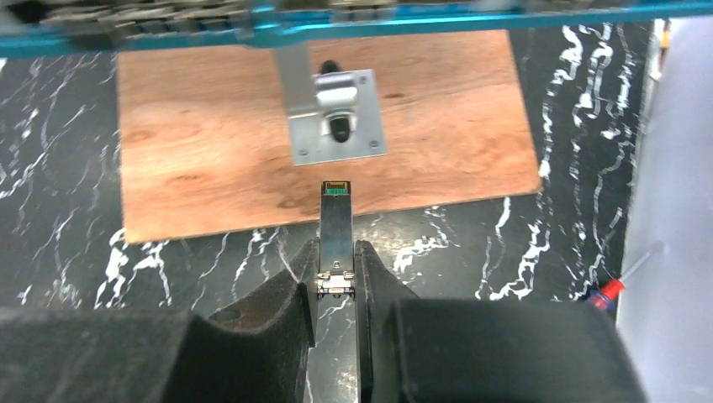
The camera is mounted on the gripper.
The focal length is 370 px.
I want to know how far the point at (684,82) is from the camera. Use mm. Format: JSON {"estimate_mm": 447}
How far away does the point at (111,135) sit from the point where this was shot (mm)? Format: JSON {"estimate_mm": 380}
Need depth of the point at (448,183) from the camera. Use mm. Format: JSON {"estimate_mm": 393}
